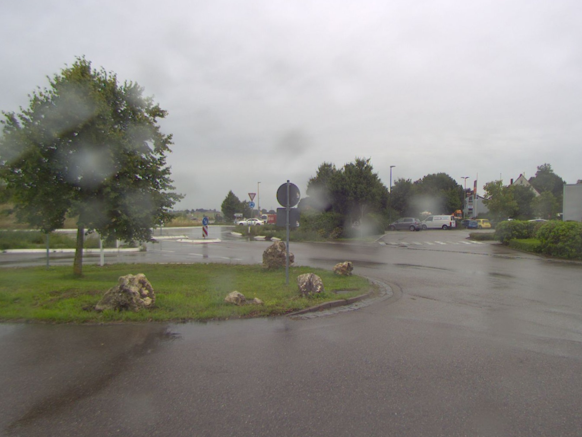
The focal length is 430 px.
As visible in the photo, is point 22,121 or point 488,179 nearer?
point 22,121

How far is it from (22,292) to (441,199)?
61875mm

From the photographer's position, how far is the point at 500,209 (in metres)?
30.7

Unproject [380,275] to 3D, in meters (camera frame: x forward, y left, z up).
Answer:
(11.83, -2.52, -1.52)

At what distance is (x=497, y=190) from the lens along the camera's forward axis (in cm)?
3187

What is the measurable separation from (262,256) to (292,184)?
426cm

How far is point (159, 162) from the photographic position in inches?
503

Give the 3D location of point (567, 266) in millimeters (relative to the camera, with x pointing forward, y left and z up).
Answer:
(19150, -12700, -2092)

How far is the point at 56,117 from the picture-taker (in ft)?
32.8

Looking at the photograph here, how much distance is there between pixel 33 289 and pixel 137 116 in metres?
5.55

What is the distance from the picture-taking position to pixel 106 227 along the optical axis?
11683 millimetres

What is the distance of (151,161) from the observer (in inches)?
491

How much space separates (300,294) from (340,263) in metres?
3.90

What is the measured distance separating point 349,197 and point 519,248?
13.9 m

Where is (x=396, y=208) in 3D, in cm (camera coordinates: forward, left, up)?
(5982, -1492, 134)

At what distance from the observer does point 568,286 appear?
10196 millimetres

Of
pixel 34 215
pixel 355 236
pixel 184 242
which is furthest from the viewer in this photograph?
pixel 355 236

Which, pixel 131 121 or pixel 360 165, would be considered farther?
pixel 360 165

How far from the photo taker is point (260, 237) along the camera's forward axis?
36473mm

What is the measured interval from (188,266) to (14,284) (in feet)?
22.8

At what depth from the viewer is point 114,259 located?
17280 mm

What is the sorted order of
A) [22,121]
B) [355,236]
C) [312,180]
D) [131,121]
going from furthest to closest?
1. [312,180]
2. [355,236]
3. [131,121]
4. [22,121]
